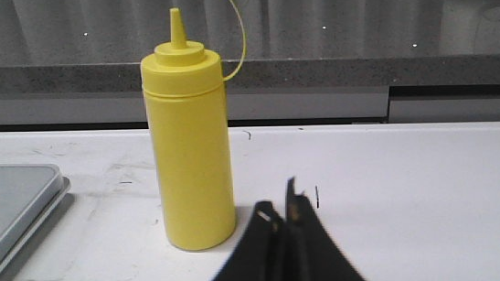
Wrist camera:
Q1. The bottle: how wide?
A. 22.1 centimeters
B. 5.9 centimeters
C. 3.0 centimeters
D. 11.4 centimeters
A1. B

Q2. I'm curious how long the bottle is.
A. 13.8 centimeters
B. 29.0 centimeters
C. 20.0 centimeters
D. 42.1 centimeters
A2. C

